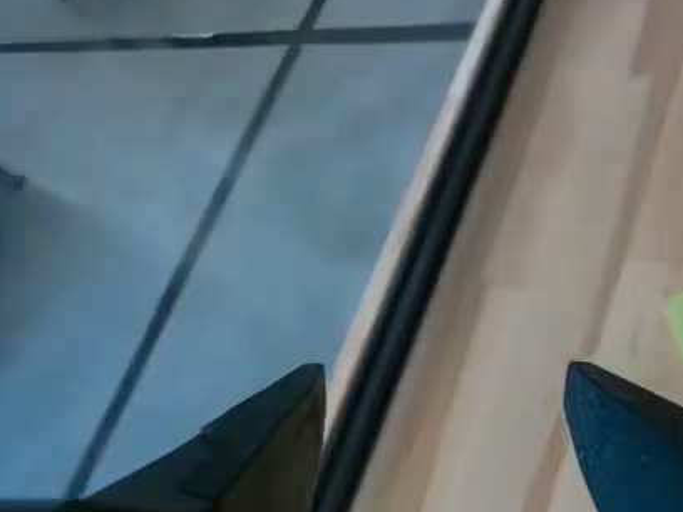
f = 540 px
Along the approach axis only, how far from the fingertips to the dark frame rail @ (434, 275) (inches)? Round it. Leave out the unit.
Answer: 8
